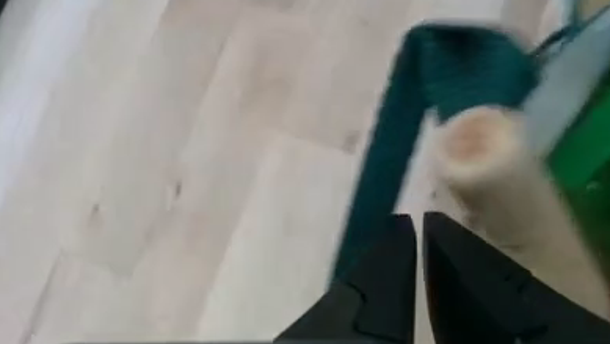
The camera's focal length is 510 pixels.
need distance the surface at [256, 217] to the surface at [105, 132]
Round it. Say it as you would aloud.
Answer:
eleven centimetres
Straight-line distance, the surface at [179, 11] to the surface at [308, 10]? Round it. Say it as you would aloud.
Answer:
eight centimetres
distance from camera to the surface at [179, 310]? Round it. Say it as you would aloud.
Answer:
twenty-seven centimetres
What's the camera depth reading for the surface at [308, 10]? Round it. Say it as you would aloud.
Answer:
twenty-eight centimetres
What distance separates the surface at [256, 217] from the camera? Round it. Say it as you would aloud.
Answer:
twenty-seven centimetres
What's the distance from my viewpoint to the surface at [283, 5]? Round it. Say it as you would aloud.
Answer:
twenty-nine centimetres
What depth does the camera see the surface at [229, 14] at? Round it. Say it as you would aloud.
Answer:
thirty centimetres
